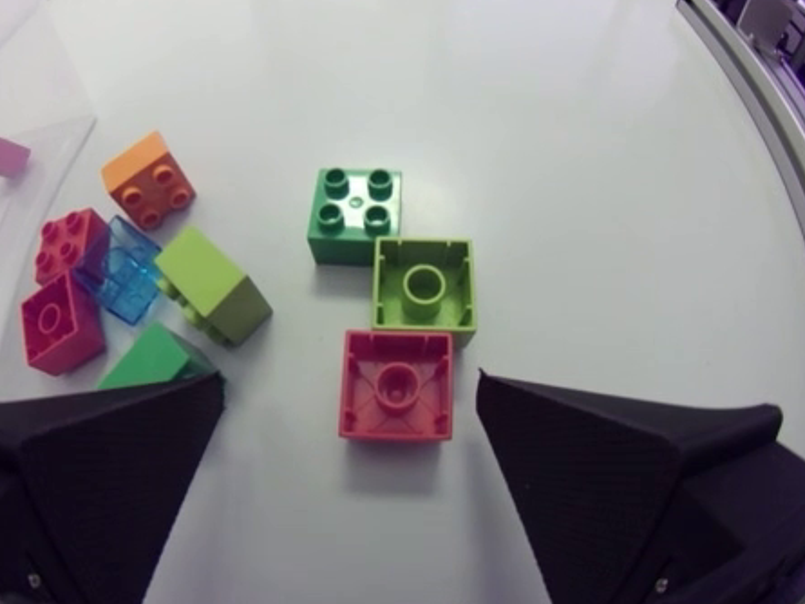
Q1. Which side of the green brick at (x=355, y=212), left or right in the camera view, faces away from the lime-green brick at (x=217, y=297)?
A1. right

Q2. Would the lime-green brick at (x=217, y=297) appear on the right or left if this photo were shown mirrored?
A2. right

